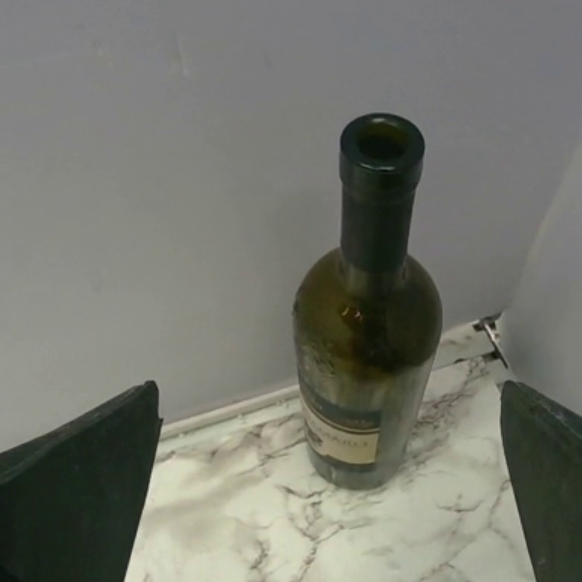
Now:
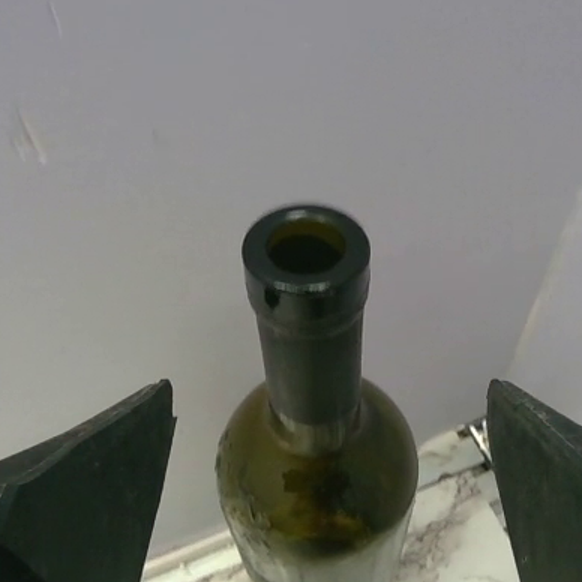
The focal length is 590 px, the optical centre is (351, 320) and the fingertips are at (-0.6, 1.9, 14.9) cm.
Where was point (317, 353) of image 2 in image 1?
[381, 217]
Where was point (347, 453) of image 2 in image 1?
[393, 299]
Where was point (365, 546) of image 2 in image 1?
[400, 374]
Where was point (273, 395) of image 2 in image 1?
[346, 248]
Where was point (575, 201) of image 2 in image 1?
out of view
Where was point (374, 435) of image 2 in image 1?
[412, 290]
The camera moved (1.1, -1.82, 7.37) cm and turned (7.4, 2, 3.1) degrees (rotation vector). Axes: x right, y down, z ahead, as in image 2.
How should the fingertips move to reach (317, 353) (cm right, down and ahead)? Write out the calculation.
In image 1: (381, 217)
Lens distortion: small
With the camera's turn undone = (381, 217) rotated by (-7.4, -2, -3.1) degrees = (357, 293)
Parallax in y = 293 - 353 = -60 px
Pixels from centre = 293 - 320 = -27 px
Depth = (focal length · move down - pixels from centre · move ahead) / parallax = (590 · (-1.82) - (-27) · 7.37) / (-60) = (-1073.8 - (-198.99)) / (-60) = -874.81 / (-60) = 14.6 cm
Right of the camera = (x - centre x) · depth / focal length = (317 - 351) · 14.6 / 590 = -0.8 cm
Down from the camera = (y - centre y) · depth / focal length = (353 - 320) · 14.6 / 590 = 0.8 cm
From the fingertips = (right, down, depth) - fingertips = (-0.8, 0.8, 14.6) - (-0.6, 1.9, 14.9) = (-0.2, -1.1, -0.3) cm
Between the fingers? maybe
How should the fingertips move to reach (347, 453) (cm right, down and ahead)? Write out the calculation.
In image 1: (393, 299)
Lens distortion: small
With the camera's turn undone = (393, 299) rotated by (-7.4, -2, -3.1) degrees = (373, 374)
Parallax in y = 374 - 453 = -79 px
Pixels from centre = 374 - 320 = 54 px
Depth = (focal length · move down - pixels from centre · move ahead) / parallax = (590 · (-1.82) - 54 · 7.37) / (-79) = (-1073.8 - 397.98) / (-79) = -1471.78 / (-79) = 18.6 cm
Right of the camera = (x - centre x) · depth / focal length = (347 - 351) · 18.6 / 590 = -0.1 cm
Down from the camera = (y - centre y) · depth / focal length = (453 - 320) · 18.6 / 590 = 4.2 cm
From the fingertips = (right, down, depth) - fingertips = (-0.1, 4.2, 18.6) - (-0.6, 1.9, 14.9) = (0.5, 2.3, 3.7) cm
Between the fingers? no
